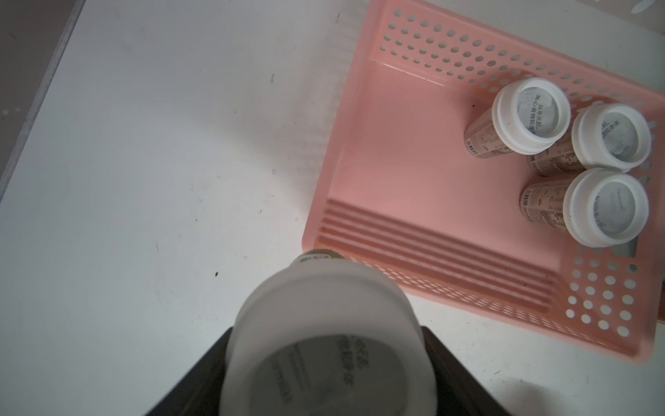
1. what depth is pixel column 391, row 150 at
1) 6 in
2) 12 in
2)
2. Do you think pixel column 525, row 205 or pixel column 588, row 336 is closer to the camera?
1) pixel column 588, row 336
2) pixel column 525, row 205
1)
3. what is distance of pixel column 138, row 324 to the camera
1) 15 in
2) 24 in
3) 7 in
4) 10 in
4)
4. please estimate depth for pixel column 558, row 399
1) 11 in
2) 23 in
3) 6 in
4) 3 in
1)
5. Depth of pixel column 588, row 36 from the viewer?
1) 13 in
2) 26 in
1)
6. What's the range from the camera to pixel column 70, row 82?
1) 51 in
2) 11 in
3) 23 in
2)
